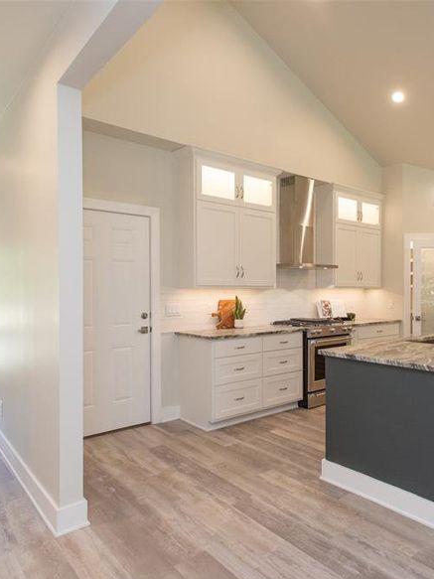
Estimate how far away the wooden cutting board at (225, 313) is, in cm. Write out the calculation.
Endpoints: (225, 299), (225, 329)
Actual span ≈ 32.5 cm
Apparent span = 329 − 299 = 30 px
Focal length ≈ 440 px
Distance from the camera = focal length × actual span / apparent span = 440 × 32.5 / 30 = 476.7 cm
